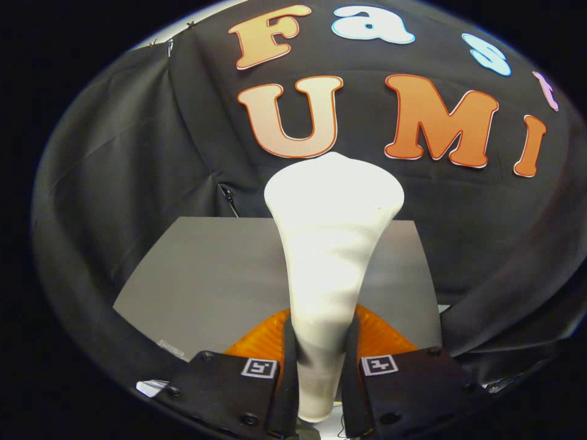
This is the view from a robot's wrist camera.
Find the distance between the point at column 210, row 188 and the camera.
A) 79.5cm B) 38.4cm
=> A
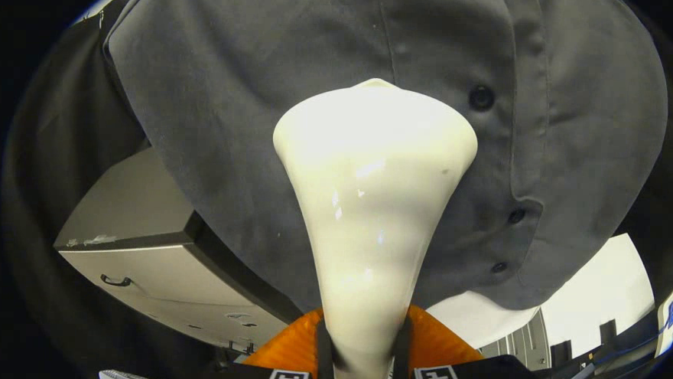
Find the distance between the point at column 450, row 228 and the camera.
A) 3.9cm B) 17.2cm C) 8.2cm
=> B
